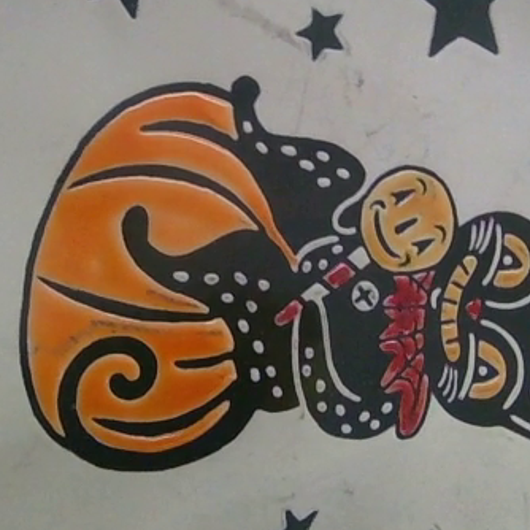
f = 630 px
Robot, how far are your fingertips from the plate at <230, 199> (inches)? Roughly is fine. Estimated at 2 in.
